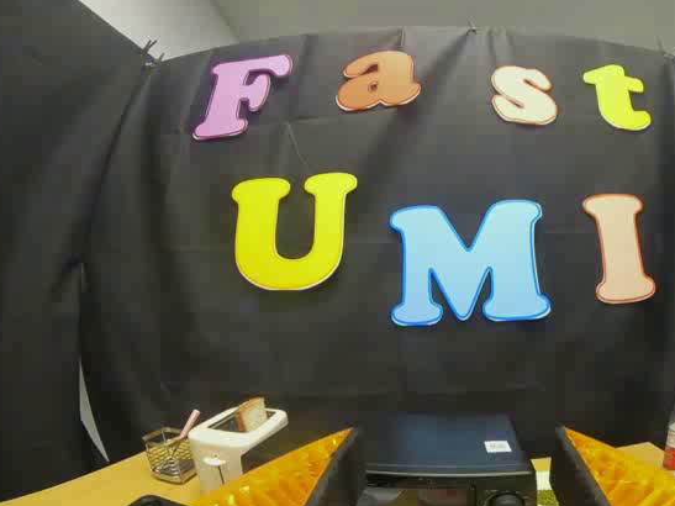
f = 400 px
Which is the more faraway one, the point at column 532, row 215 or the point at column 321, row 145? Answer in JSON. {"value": "point at column 321, row 145"}
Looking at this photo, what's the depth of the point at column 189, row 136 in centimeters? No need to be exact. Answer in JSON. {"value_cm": 112}
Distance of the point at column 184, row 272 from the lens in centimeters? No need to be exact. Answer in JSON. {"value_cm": 99}
